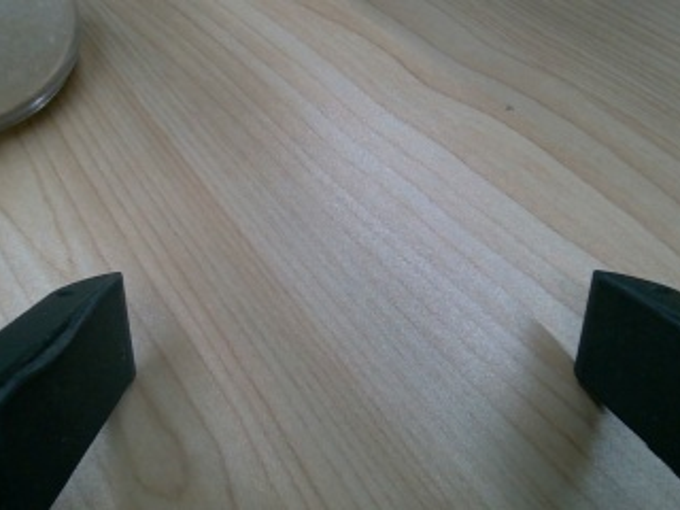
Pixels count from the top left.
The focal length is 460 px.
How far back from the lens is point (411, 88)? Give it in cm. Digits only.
17.6
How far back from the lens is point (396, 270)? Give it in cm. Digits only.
14.1
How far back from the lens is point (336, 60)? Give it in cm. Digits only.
18.3
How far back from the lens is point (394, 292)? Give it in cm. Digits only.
13.8
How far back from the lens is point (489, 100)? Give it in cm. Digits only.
17.5
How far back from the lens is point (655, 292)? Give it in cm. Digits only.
8.3
